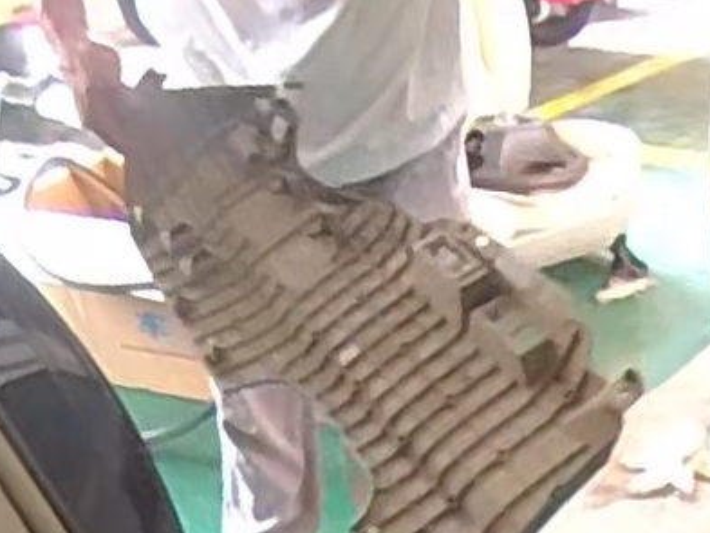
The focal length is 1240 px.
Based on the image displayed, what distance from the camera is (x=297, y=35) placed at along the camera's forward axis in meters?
1.233

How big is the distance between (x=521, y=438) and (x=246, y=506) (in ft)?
2.329

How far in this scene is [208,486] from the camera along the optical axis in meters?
1.990

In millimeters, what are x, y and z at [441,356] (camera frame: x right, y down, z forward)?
(73, 76, 1039)

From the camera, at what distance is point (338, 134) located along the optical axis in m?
1.300

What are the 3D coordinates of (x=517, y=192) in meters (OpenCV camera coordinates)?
(0.304, -0.138, 2.321)

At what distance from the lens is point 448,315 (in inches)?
41.21

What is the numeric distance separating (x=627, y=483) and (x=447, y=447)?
96.9 centimetres

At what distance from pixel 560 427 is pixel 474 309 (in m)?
0.129

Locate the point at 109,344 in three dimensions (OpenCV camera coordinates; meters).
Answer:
(-0.425, 0.135, 2.139)

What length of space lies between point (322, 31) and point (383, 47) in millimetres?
74

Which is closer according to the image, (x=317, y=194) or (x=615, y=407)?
(x=615, y=407)

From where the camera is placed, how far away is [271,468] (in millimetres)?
1573

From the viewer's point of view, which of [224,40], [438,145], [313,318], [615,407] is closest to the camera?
[615,407]

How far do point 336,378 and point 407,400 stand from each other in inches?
2.65

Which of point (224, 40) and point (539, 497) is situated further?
point (224, 40)

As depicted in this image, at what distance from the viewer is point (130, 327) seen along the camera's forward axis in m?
2.112

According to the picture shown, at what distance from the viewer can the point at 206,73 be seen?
4.119ft

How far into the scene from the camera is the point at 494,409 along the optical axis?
988 mm

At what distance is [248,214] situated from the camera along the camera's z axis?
3.820 ft

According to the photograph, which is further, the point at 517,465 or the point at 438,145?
the point at 438,145

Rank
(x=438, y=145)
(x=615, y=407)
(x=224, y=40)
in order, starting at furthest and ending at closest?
(x=438, y=145)
(x=224, y=40)
(x=615, y=407)

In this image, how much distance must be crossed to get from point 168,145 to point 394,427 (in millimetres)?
360
